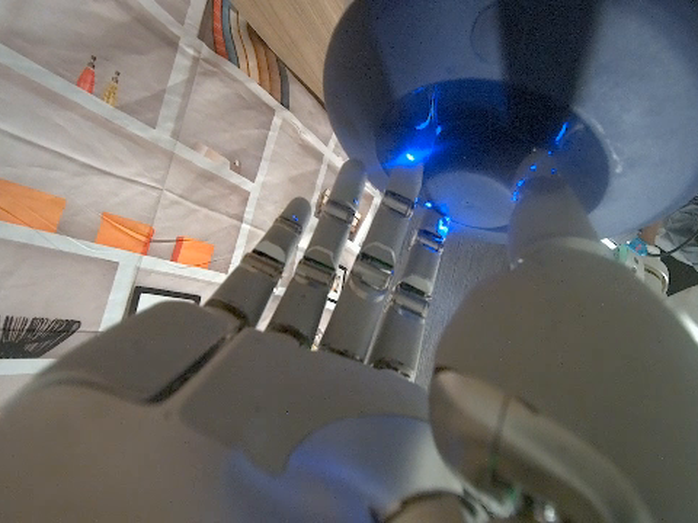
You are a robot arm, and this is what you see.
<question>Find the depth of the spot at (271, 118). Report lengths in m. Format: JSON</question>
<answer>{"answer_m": 0.622}</answer>
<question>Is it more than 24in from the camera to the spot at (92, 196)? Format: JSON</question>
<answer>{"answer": false}</answer>
